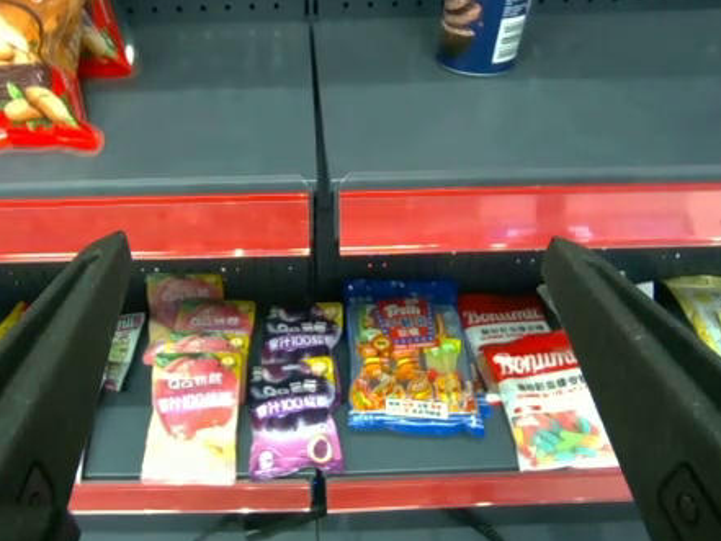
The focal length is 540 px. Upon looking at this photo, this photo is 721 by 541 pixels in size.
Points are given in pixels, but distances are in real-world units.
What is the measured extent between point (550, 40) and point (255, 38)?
0.266 m

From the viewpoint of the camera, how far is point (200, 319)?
721 millimetres

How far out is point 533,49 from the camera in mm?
485

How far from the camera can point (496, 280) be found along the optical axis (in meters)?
0.802

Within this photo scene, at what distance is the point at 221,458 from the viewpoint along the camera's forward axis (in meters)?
0.594

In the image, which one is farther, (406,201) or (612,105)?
(612,105)

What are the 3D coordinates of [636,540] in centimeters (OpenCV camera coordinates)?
(46.0, 45.5, 95.2)

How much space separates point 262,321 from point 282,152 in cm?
43.9

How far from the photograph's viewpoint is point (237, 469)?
1.942ft

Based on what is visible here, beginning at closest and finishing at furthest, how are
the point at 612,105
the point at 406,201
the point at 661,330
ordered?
the point at 661,330
the point at 406,201
the point at 612,105

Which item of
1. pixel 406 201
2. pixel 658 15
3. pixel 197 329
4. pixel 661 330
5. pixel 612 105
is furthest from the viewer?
pixel 197 329

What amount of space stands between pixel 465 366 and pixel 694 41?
0.400 m

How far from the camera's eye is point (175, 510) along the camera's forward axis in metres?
0.613

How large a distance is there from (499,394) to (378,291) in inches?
7.99

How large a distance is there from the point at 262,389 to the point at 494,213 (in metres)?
0.427

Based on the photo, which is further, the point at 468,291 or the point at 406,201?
the point at 468,291

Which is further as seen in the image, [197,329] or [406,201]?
[197,329]

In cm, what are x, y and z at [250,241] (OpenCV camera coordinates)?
(-6.7, -1.7, 31.9)

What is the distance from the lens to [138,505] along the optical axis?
23.93 inches

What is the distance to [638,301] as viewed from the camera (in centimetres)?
11.0

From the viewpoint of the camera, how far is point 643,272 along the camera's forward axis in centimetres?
83.9

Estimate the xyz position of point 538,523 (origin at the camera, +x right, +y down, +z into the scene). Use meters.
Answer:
(0.303, 0.439, 0.957)

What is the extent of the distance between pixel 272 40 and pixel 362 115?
167mm
